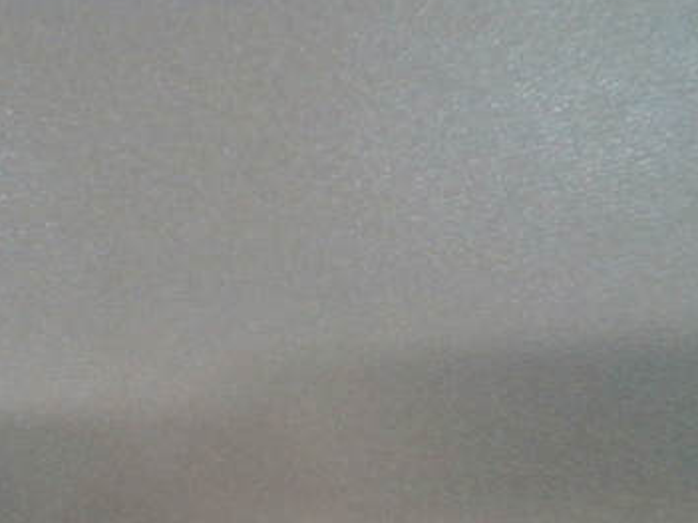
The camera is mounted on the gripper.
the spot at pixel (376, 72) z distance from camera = 15.2cm
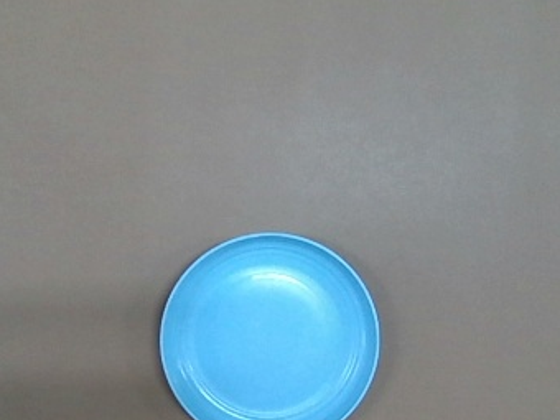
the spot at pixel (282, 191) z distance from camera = 59.0cm
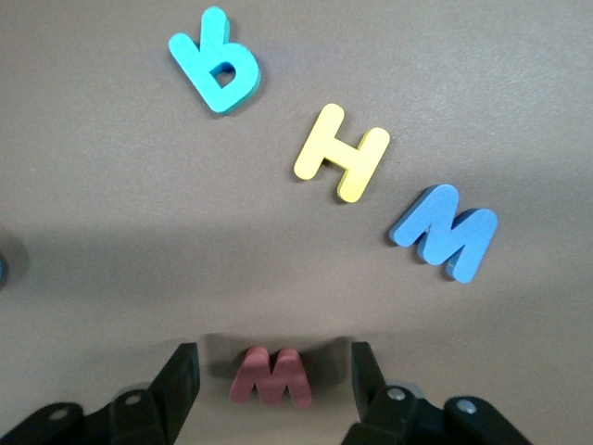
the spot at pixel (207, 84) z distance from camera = 13.9cm
